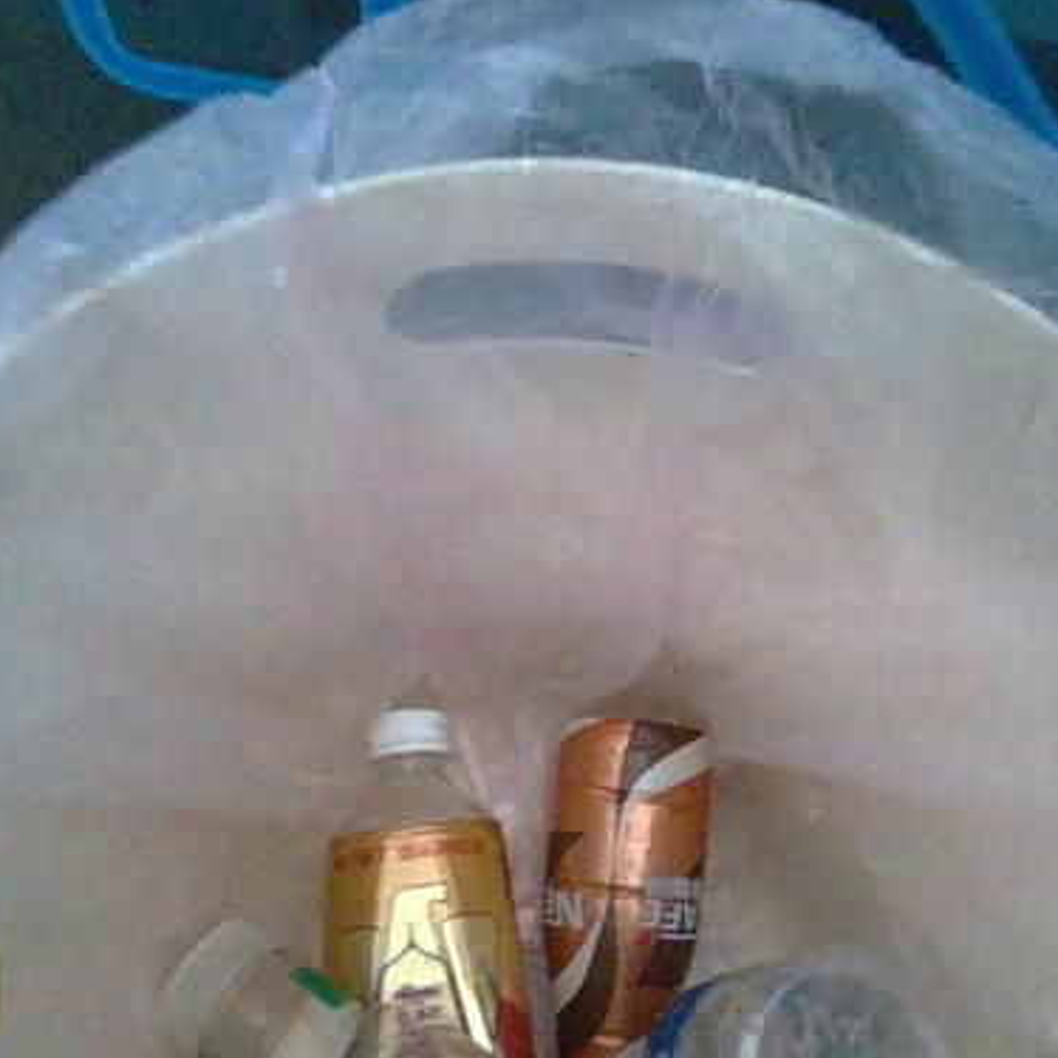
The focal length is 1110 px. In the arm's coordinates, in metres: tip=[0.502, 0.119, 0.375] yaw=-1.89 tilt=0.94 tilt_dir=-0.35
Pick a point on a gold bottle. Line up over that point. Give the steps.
Gold bottle: pixel (425, 926)
Going straight down, the gripper lands at: (501, 1053)
Offset right in the picture ≈ -0.025 m
Offset up in the picture ≈ 0.040 m
Picture right, in the arm's axes = (cos(yaw), sin(yaw)) = (cos(-1.89), sin(-1.89)) = (-0.314, -0.949)
Picture up, in the arm's axes = (-sin(yaw), cos(yaw)) = (0.949, -0.314)
Move = offset right * picture right + offset up * picture up = -0.025 * (-0.314, -0.949) + 0.040 * (0.949, -0.314) = (0.046, 0.011) m
Goal = tip + move = (0.502, 0.119) + (0.046, 0.011) = (0.548, 0.130) m
Length of the move = sqrt(0.046^2 + 0.011^2) = 0.047 m
Lined up before moving (within 0.02 m)? 0.047 >= 0.02, so no
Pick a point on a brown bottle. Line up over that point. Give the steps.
Brown bottle: pixel (623, 898)
Going straight down, the gripper lands at: (501, 1053)
Offset right in the picture ≈ 0.043 m
Offset up in the picture ≈ 0.050 m
Picture right, in the arm's axes = (cos(yaw), sin(yaw)) = (cos(-1.89), sin(-1.89)) = (-0.314, -0.949)
Picture up, in the arm's axes = (-sin(yaw), cos(yaw)) = (0.949, -0.314)
Move = offset right * picture right + offset up * picture up = 0.043 * (-0.314, -0.949) + 0.050 * (0.949, -0.314) = (0.034, -0.057) m
Goal = tip + move = (0.502, 0.119) + (0.034, -0.057) = (0.536, 0.062) m
Length of the move = sqrt(0.034^2 + (-0.057)^2) = 0.066 m
Lined up before moving (within 0.02 m)? 0.066 >= 0.02, so no
